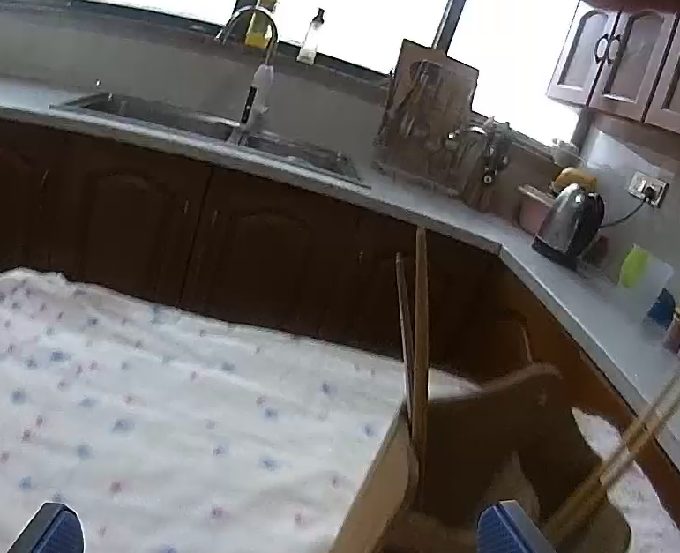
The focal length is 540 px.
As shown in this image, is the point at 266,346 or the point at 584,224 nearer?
the point at 266,346

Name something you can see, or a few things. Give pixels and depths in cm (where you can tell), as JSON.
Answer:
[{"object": "electric kettle", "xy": [571, 222], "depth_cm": 135.8}, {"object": "U-shaped grey countertop", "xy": [157, 134], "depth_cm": 113.3}, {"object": "curved faucet", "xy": [263, 78], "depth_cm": 148.2}, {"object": "steel sink", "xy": [220, 129]}]

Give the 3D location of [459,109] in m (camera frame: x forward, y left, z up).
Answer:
(1.555, -0.361, 0.505)

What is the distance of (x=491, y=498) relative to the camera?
0.283 m

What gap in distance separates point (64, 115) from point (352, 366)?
0.938m

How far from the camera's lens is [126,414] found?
379 mm

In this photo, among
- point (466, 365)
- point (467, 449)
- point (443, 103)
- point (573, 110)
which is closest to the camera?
point (467, 449)

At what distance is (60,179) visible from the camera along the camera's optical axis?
111.6 centimetres

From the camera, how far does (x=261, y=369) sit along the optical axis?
1.622 feet

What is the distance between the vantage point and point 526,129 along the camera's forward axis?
1.932 metres

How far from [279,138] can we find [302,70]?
0.813 feet

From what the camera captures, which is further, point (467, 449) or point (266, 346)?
point (266, 346)

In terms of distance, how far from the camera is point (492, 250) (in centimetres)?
130.6

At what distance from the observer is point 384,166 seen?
5.263ft

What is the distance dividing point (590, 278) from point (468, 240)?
1.343 ft

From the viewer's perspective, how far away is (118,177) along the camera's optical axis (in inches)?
44.74

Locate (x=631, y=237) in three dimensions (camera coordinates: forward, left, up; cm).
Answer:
(155.7, -93.3, 15.3)

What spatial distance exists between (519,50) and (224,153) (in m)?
1.282
